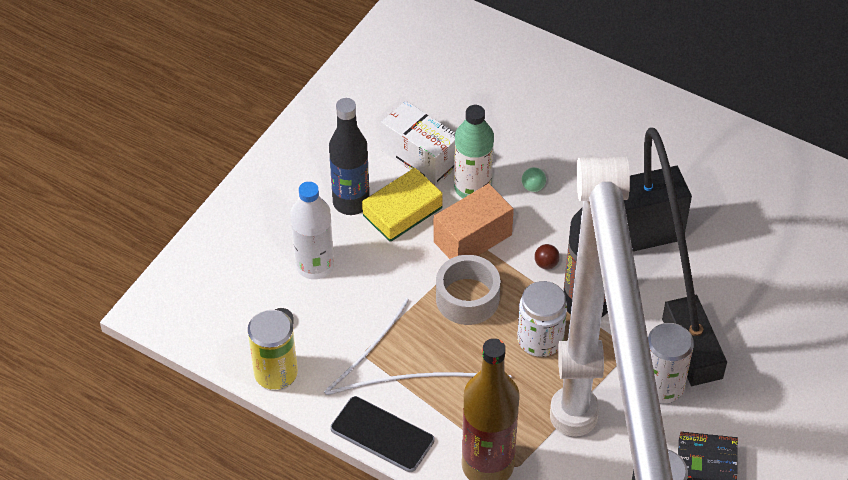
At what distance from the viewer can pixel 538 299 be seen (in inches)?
102.08

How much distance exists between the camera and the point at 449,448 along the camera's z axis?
101.10 inches

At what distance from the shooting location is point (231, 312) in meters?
2.714

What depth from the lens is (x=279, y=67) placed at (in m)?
3.982

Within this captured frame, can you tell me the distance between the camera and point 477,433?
2.419 metres

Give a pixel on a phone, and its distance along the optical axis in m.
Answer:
(382,434), 2.573 m

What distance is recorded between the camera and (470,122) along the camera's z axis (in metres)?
2.720

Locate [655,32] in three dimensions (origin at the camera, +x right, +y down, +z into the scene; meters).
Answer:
(0.384, -0.344, 2.929)

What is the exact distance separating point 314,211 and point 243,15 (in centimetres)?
154.1

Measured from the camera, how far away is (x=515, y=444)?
2.489 metres

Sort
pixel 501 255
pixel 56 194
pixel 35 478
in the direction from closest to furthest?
1. pixel 501 255
2. pixel 35 478
3. pixel 56 194

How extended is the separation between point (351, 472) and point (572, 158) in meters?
0.824

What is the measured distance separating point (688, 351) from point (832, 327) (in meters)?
0.300

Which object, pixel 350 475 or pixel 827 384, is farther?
pixel 350 475

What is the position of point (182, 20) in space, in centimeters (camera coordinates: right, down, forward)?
(-55.6, -50.6, 407.1)

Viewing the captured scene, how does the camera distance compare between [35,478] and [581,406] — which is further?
[35,478]

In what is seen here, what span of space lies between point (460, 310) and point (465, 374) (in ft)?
0.328

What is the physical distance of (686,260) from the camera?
8.270 feet
